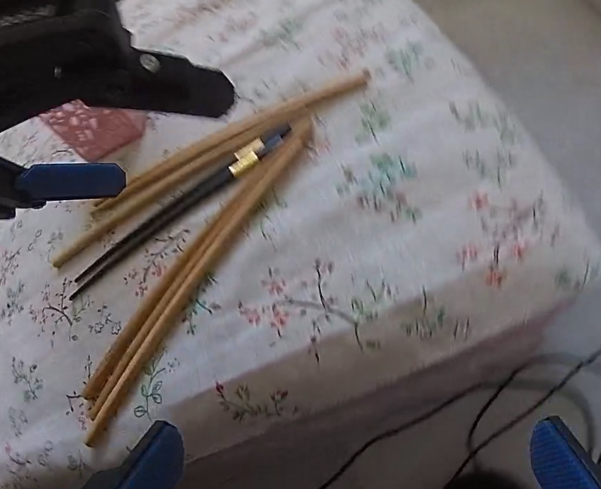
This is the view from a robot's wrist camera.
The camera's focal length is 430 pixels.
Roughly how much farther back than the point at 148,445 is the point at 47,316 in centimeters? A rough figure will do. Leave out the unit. 21
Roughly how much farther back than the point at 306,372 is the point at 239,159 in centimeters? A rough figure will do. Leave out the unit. 8
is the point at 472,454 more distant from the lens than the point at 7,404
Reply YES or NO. YES
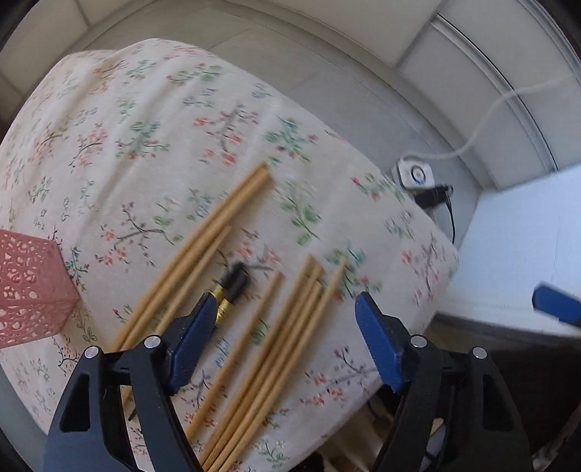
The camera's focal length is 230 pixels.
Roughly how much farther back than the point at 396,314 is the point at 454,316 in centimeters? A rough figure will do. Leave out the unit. 17
